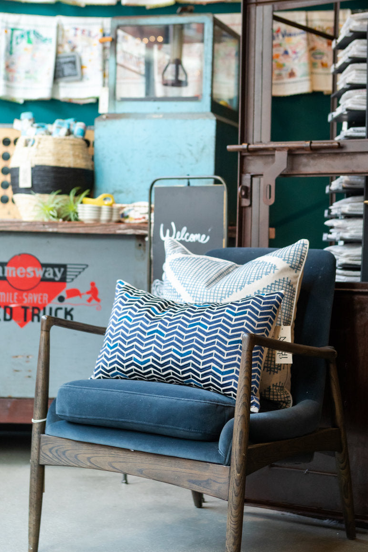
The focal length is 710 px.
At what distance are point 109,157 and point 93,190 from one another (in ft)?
0.68

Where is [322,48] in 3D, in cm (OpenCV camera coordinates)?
(86, -140, 438)

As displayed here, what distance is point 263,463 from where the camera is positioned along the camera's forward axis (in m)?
1.83

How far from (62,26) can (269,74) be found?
2.37 meters

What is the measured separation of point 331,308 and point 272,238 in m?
1.81

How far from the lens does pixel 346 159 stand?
2477 mm

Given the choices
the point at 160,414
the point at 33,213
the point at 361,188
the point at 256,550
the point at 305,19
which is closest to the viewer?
the point at 160,414

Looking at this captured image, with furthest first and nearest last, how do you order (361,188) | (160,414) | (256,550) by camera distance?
(361,188), (256,550), (160,414)

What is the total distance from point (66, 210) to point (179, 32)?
49.0 inches

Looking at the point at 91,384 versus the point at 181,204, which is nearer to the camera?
the point at 91,384

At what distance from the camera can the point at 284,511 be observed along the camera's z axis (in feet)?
8.33

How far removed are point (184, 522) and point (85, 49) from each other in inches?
123

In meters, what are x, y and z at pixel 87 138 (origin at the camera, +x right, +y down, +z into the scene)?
(-0.56, -0.79, 4.12)

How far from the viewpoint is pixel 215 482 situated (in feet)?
5.81

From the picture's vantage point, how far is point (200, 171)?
3.85 metres

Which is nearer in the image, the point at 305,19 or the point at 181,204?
the point at 181,204

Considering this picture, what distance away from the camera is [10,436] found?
3.73 m

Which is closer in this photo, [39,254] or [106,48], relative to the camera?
[39,254]

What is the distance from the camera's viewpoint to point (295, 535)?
2.35 m

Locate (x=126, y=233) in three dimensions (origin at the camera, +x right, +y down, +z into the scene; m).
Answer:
(-0.26, -0.19, 3.19)

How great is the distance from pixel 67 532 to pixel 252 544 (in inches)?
23.2

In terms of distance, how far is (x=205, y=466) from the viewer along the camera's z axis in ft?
5.87

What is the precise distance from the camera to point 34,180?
3699 millimetres
